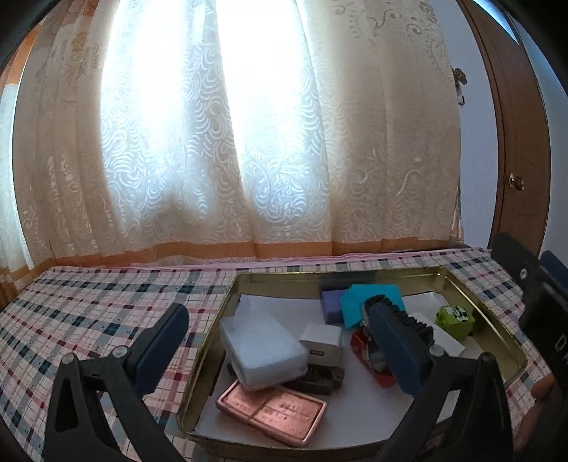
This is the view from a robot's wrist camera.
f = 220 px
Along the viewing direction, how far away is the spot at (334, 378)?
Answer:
approximately 0.148 metres
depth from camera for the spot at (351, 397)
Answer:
approximately 0.141 metres
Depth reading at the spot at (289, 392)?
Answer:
approximately 0.135 metres
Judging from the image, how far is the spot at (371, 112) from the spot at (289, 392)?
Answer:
approximately 0.401 metres
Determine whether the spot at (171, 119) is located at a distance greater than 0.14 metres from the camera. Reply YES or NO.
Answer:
YES
